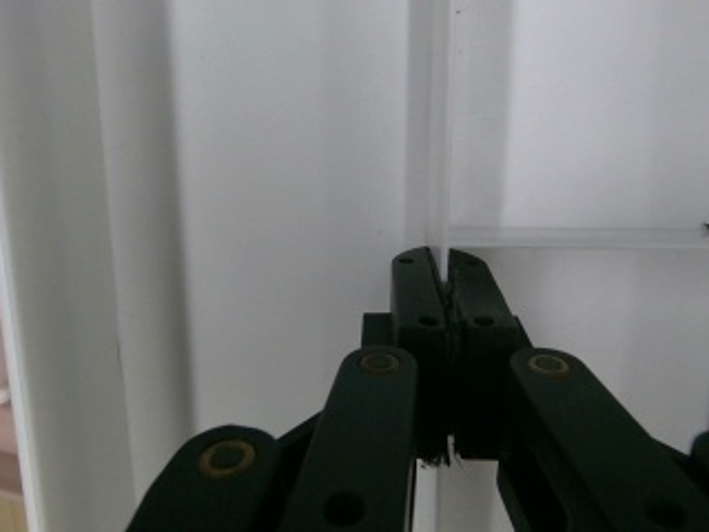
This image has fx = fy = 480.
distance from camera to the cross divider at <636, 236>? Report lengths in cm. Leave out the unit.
15.5
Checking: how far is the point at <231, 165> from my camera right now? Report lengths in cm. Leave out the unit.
18.6
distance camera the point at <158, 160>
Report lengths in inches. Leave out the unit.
7.4
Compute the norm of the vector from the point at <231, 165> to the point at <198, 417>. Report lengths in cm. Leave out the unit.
10.4
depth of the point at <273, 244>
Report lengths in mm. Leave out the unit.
188
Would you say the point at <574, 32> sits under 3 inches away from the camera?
no
